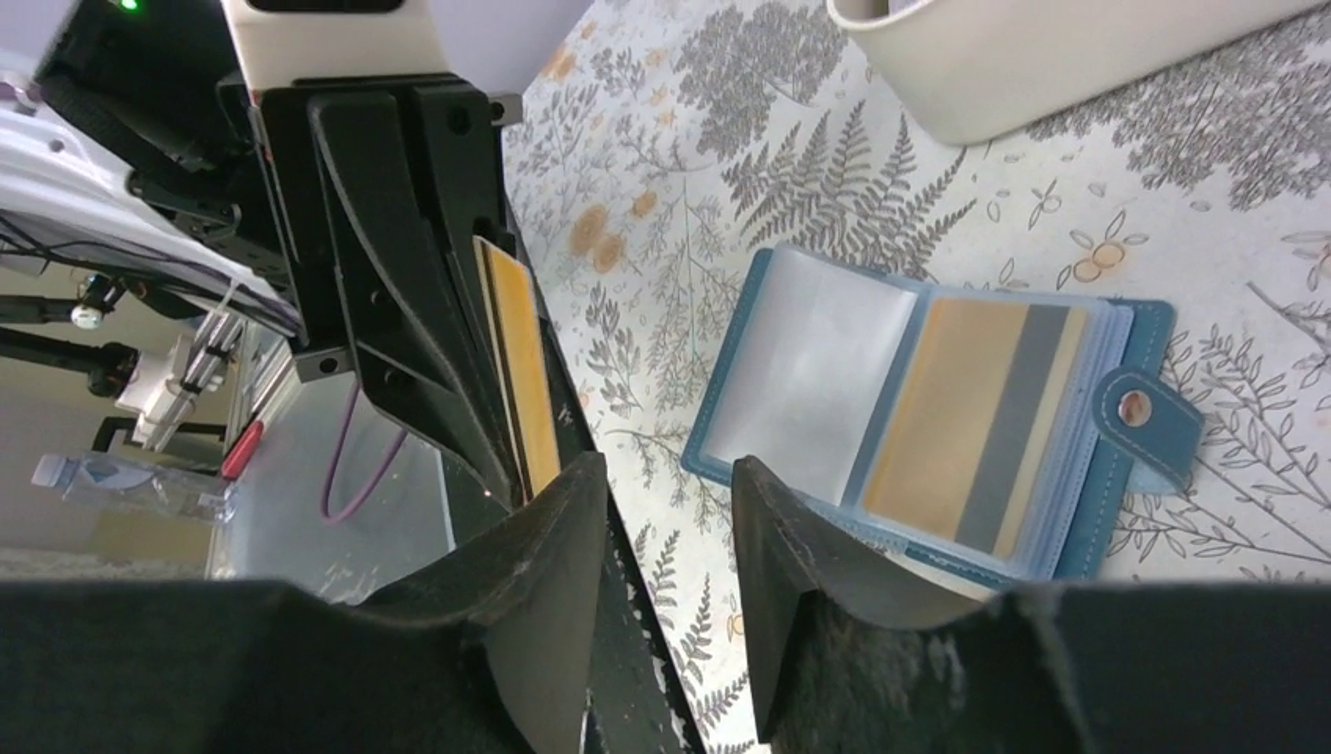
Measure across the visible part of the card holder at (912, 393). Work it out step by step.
Real size ≈ 16.0 cm
Opposite edges: (707, 389), (1189, 461)
Apparent size = √((1189 − 707)² + (461 − 389)²) = 487 px
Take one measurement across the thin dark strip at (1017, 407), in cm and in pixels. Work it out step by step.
Real size ≈ 8.4 cm
Opposite edges: (973, 546), (1051, 305)
Apparent size = √((1051 − 973)² + (546 − 305)²) = 253 px
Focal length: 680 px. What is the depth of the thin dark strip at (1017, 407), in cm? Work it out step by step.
Distance = focal length × real size / apparent size = 680 × 8.4 / 253 = 22.6 cm
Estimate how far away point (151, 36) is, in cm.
21.3
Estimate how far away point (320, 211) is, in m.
0.201
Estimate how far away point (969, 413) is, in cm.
23.1
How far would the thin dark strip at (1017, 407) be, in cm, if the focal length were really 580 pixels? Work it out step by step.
Distance = focal length × real size / apparent size = 580 × 8.4 / 253 = 19.3 cm
